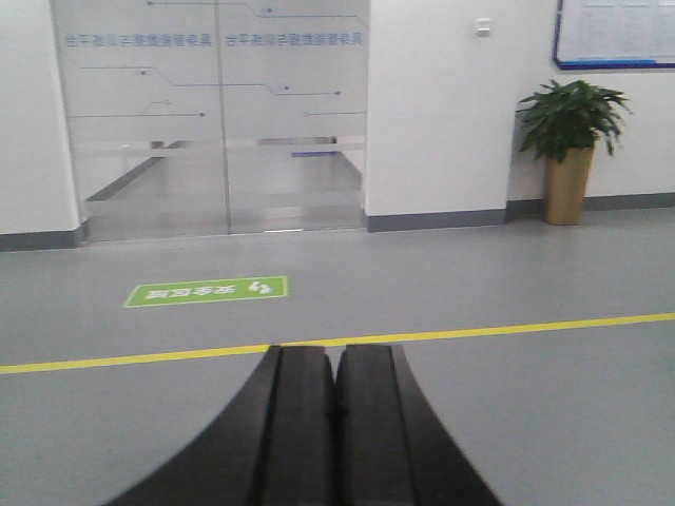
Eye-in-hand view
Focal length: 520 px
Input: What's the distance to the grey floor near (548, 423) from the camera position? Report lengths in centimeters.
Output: ~152.0 centimeters.
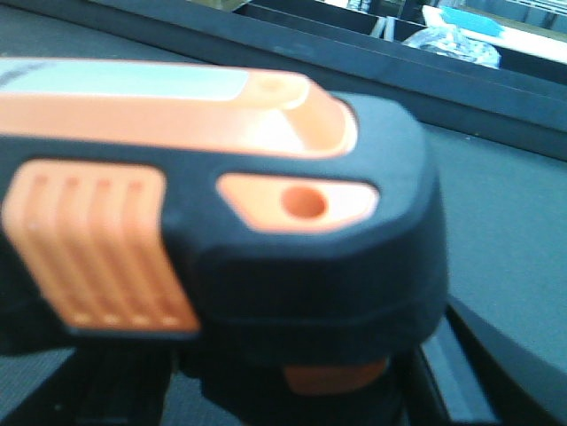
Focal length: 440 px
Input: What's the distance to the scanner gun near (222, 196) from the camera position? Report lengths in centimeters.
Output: ~5.6 centimeters.
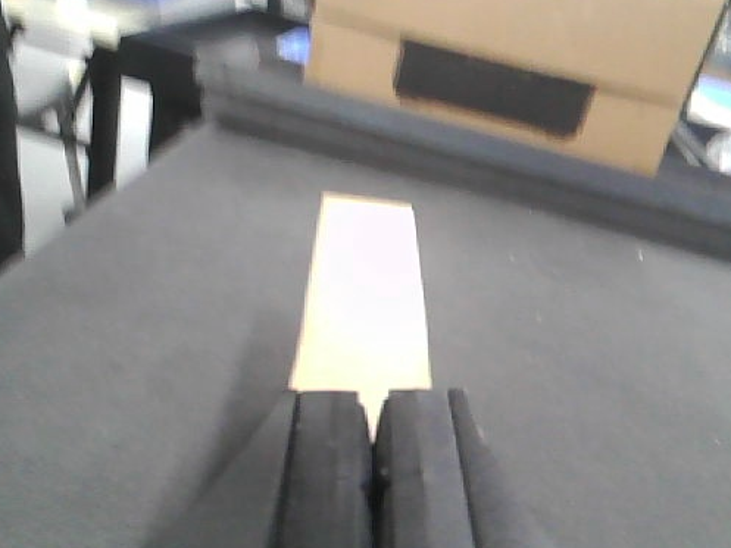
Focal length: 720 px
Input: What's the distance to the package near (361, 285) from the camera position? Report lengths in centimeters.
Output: ~33.6 centimeters.
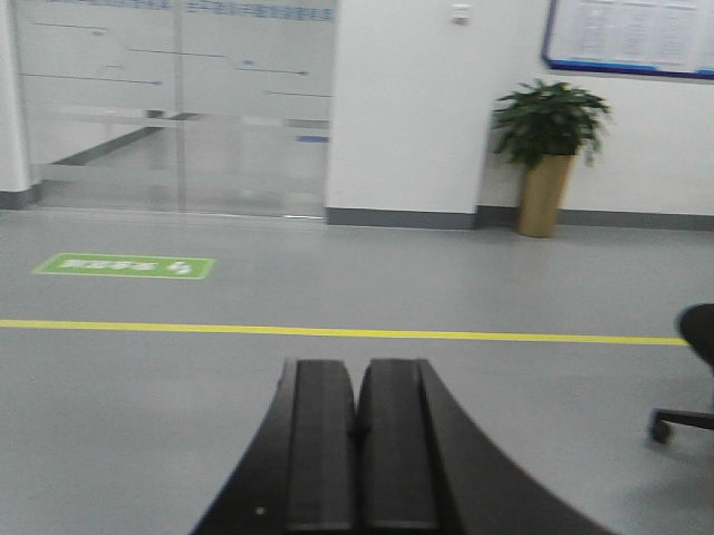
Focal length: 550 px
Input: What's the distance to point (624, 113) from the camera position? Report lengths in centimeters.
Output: ~345.5 centimeters.
